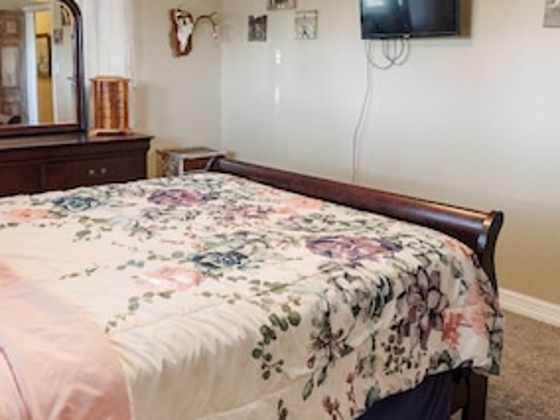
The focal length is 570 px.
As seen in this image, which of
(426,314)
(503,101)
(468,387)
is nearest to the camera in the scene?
(426,314)

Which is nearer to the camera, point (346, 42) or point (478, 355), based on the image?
point (478, 355)

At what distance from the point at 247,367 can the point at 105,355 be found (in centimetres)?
32

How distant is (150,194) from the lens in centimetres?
233

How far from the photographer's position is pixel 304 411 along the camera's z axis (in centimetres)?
137

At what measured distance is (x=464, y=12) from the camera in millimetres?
3074

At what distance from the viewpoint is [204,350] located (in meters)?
1.18

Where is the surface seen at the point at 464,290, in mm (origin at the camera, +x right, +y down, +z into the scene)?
(555, 237, 1770)

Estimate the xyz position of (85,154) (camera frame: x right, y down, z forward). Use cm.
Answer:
(-114, -33, 334)

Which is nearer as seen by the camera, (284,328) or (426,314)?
(284,328)

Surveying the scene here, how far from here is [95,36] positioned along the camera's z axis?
145 inches

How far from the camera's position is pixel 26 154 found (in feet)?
10.1

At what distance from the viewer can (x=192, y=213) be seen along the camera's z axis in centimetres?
207

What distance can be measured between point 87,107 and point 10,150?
76 cm

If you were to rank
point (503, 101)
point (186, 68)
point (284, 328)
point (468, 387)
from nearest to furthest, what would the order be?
1. point (284, 328)
2. point (468, 387)
3. point (503, 101)
4. point (186, 68)

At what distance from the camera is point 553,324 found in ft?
10.0

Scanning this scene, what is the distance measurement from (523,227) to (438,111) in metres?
0.79

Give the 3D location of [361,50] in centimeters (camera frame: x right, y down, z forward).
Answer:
(52, -102, 357)

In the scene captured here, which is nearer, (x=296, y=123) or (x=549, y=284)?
(x=549, y=284)

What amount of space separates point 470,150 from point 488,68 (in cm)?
46

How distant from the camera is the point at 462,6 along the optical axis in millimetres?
3069

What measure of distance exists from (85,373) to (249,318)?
383 millimetres

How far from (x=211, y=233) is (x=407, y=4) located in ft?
6.63
